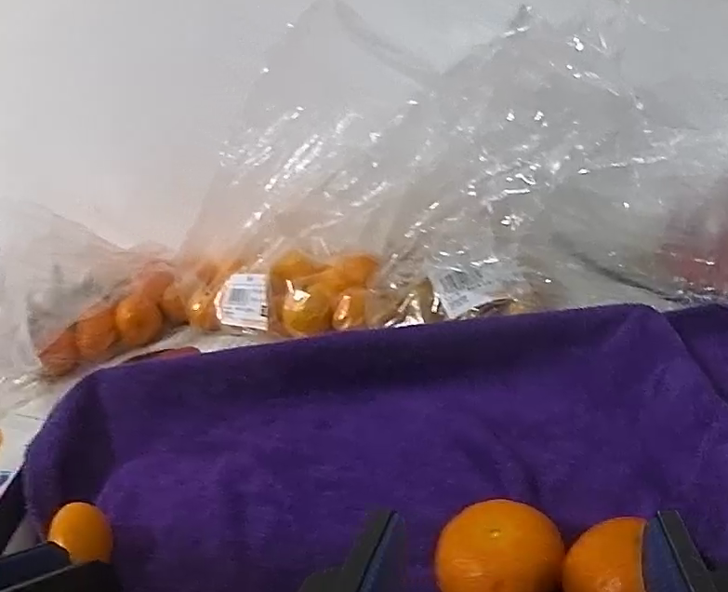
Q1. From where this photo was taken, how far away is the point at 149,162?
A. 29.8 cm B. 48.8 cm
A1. B. 48.8 cm

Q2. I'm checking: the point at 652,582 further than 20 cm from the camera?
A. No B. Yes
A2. A. No

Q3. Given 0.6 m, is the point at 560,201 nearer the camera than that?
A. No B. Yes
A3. B. Yes

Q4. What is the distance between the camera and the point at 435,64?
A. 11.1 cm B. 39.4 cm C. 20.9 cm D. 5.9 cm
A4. B. 39.4 cm

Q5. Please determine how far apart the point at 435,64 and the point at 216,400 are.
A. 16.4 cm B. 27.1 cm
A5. B. 27.1 cm

